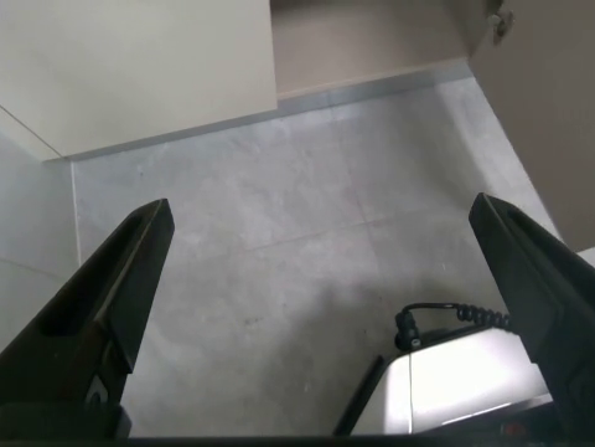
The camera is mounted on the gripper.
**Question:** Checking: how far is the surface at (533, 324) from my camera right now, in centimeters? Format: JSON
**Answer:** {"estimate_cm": 9.6}

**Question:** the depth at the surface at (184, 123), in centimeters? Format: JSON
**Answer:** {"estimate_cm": 69.6}

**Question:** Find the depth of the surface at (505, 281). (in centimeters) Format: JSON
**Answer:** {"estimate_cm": 11.0}

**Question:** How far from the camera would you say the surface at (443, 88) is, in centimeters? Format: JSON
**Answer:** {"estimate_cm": 87.3}

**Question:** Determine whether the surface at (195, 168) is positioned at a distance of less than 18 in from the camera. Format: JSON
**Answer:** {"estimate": false}

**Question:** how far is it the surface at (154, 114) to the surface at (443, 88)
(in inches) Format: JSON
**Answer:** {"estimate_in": 23.5}

